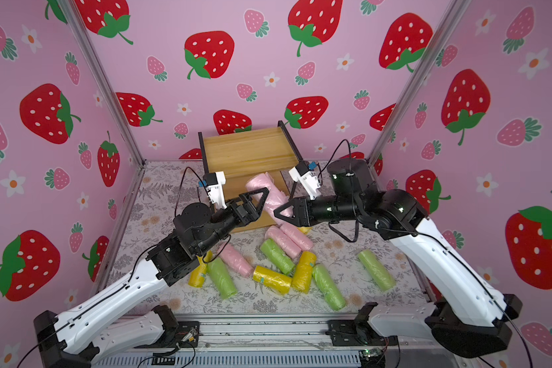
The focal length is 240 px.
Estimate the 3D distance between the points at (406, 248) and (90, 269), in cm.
96.9
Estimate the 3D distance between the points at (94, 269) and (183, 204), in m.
0.40
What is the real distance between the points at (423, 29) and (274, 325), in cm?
109.8
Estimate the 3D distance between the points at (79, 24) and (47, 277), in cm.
77.9
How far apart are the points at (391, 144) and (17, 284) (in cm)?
139.9
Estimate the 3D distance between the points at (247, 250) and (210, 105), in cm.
62.1
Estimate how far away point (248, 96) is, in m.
1.01
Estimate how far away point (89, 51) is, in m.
0.83
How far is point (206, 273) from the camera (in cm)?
86.2
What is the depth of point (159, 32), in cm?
82.8
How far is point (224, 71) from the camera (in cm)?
92.6
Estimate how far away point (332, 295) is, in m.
0.79
